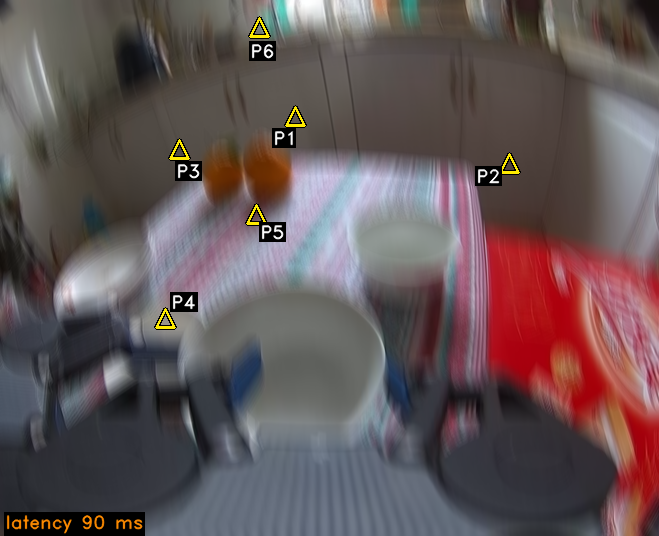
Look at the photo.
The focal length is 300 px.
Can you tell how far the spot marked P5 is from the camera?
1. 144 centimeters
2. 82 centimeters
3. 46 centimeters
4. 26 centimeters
3. 46 centimeters
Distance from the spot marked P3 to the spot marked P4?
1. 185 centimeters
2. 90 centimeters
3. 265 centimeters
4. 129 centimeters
4. 129 centimeters
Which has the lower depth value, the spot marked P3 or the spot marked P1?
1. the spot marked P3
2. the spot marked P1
2. the spot marked P1
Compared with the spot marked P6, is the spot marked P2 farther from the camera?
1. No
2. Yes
1. No
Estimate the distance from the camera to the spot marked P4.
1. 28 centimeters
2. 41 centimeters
1. 28 centimeters
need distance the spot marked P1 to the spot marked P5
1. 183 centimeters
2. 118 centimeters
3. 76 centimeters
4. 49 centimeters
3. 76 centimeters
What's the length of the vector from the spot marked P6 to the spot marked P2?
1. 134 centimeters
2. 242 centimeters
1. 134 centimeters
